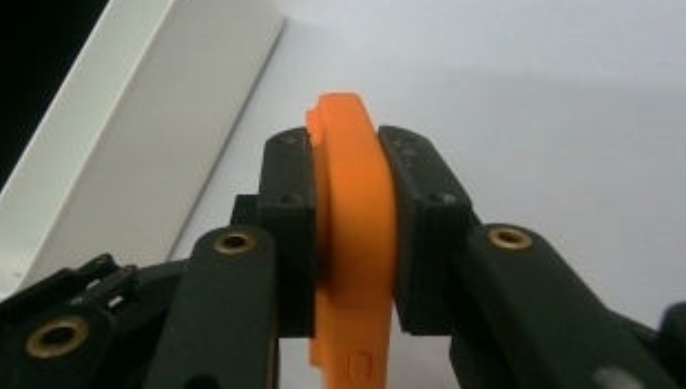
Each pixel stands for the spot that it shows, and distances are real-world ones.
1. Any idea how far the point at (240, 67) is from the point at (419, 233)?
31.0 cm
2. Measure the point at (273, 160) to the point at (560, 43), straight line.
21.3 cm
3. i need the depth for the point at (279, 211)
7.8 cm
